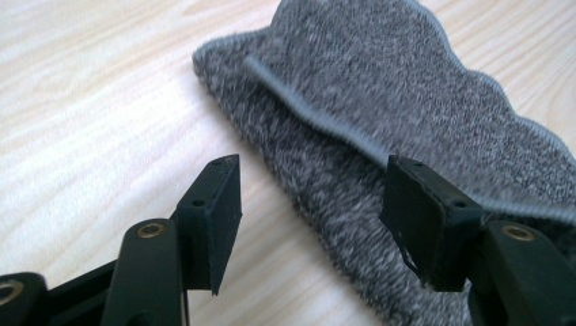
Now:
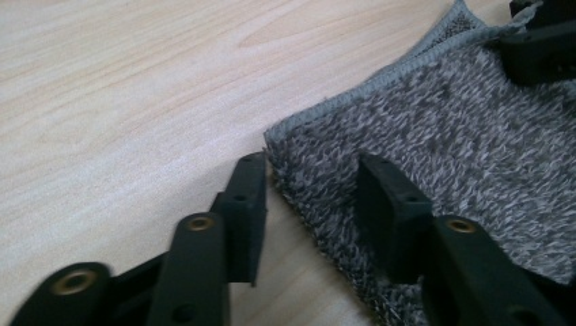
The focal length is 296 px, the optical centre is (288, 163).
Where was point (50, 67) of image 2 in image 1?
[37, 36]
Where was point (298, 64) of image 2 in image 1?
[231, 26]
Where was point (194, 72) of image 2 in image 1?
[149, 36]
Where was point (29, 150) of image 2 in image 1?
[27, 97]
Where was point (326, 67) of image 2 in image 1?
[254, 27]
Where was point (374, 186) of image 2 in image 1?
on the gripper
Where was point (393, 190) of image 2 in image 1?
on the gripper
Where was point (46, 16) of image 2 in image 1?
out of view
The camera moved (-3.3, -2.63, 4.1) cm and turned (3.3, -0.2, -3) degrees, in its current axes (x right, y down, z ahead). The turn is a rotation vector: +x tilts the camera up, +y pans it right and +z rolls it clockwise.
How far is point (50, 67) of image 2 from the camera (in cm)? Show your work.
In image 1: (37, 36)
Lens distortion: small
With the camera's turn undone = (37, 36) rotated by (-3.3, 0.2, 3) degrees = (51, 44)
Disparity in y = 44 - 67 = -23 px
Pixels from centre = 44 - 163 = -119 px
Depth = (focal length * move down - pixels from centre * move ahead) / disparity = (296 * (-2.63) - (-119) * 4.1) / (-23) = (-778.48 - (-487.9)) / (-23) = -290.58 / (-23) = 12.6 cm
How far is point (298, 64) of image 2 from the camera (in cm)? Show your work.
In image 1: (231, 26)
Lens distortion: small
With the camera's turn undone = (231, 26) rotated by (-3.3, 0.2, 3) degrees = (240, 44)
Disparity in x = 240 - 298 = -58 px
Pixels from centre = 240 - 288 = -48 px
Depth = (focal length * move right - pixels from centre * move ahead) / disparity = (296 * (-3.3) - (-48) * 4.1) / (-58) = (-976.8 - (-196.8)) / (-58) = -780 / (-58) = 13.4 cm
